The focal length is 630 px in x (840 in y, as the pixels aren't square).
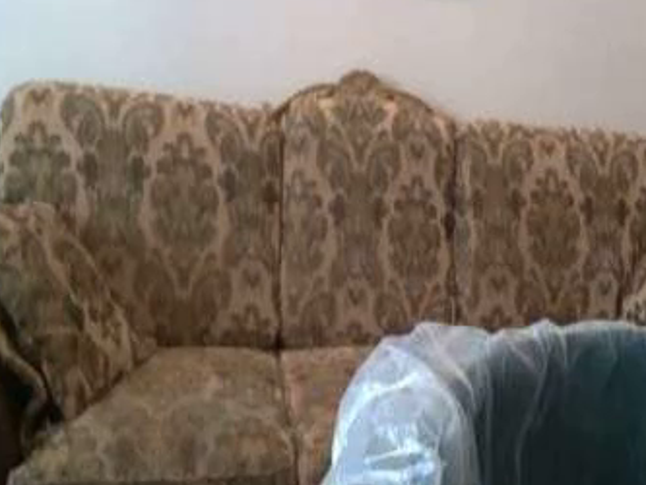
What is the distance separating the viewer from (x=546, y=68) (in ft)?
7.32

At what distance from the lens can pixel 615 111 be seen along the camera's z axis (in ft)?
7.48

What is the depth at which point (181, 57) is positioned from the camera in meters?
2.05

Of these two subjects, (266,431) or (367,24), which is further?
(367,24)

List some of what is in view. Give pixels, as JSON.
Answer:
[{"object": "bag", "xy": [398, 429]}]

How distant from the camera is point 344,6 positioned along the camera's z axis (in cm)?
211.4

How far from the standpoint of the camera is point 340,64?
2129 millimetres

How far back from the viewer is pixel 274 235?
5.994 feet

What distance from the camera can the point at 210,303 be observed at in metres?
1.76

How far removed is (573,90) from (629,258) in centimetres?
55.0

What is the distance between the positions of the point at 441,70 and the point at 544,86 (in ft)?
1.29

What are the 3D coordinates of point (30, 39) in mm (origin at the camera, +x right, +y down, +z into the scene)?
(-856, -444, 1986)

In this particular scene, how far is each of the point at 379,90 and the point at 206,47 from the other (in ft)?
1.81

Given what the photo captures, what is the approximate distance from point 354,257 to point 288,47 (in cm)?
60.0

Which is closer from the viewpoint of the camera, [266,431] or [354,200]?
[266,431]

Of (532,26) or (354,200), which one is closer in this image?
(354,200)

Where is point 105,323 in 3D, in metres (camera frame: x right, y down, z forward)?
(-0.485, 0.139, 1.469)

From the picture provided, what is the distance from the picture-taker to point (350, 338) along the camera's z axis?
1.82m
